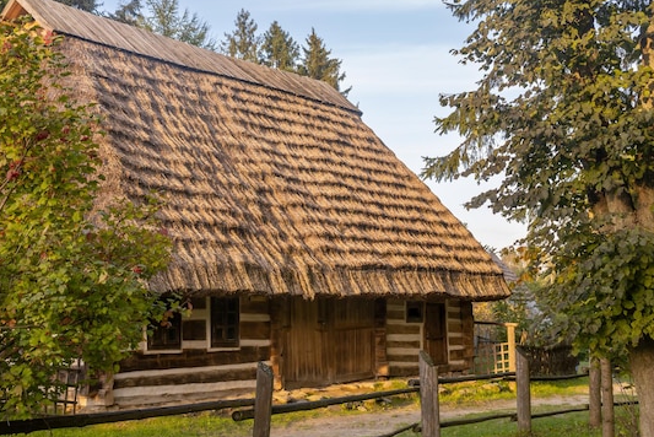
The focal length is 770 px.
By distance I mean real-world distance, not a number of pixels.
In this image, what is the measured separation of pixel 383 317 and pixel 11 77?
45.4 ft

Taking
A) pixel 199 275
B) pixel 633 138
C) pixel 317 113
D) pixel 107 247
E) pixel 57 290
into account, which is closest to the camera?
pixel 57 290

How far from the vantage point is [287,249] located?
50.2 feet

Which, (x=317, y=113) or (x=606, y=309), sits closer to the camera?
(x=606, y=309)

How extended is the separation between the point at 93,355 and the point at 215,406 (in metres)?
2.33

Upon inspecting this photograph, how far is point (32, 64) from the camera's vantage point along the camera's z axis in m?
5.75

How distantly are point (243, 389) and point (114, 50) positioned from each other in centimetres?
826

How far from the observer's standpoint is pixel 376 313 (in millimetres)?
18381

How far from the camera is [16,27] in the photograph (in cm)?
584

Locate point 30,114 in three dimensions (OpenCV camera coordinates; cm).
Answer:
(-216, -75, 557)

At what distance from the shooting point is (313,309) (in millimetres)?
16807

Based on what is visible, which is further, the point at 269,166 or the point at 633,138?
the point at 269,166

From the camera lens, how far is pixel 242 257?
1394cm

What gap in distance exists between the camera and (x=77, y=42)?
55.1 feet

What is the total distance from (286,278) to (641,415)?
7.61m

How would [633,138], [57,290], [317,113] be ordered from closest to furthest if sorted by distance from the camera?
1. [57,290]
2. [633,138]
3. [317,113]

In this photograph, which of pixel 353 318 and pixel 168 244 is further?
pixel 353 318

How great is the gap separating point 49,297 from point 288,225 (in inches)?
439

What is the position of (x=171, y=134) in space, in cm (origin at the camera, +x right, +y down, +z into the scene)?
(-328, -177, 1616)

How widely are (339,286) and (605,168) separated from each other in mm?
7813

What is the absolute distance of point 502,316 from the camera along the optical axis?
27928 millimetres

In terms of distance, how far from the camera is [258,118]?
19.3m

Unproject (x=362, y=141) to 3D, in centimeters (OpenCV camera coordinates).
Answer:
(100, -215, 2167)
